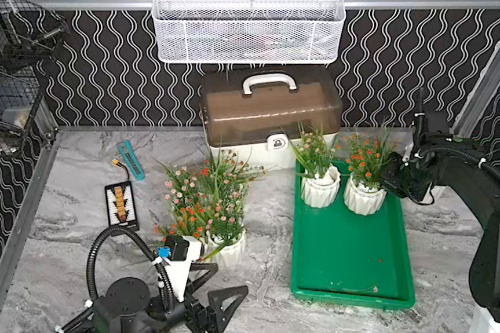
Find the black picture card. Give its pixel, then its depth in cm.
(123, 217), 102.2 cm
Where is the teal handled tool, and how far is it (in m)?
(138, 168), 1.129 m
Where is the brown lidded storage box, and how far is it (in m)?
(257, 112), 0.968 m
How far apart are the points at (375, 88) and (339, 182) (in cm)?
31.9
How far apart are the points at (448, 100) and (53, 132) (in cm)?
111.3
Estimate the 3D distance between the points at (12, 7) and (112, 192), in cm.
46.3
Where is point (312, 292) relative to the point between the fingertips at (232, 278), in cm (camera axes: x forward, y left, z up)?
14.9, -16.1, -6.3
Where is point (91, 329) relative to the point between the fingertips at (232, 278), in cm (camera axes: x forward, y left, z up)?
-10.2, 20.0, -4.7
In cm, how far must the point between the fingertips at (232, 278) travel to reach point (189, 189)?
25.8
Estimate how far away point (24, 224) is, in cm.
106.8
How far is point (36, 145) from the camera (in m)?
1.215
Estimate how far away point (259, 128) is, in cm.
106.9
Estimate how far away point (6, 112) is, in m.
0.850
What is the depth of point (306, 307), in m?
0.907
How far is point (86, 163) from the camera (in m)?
1.154
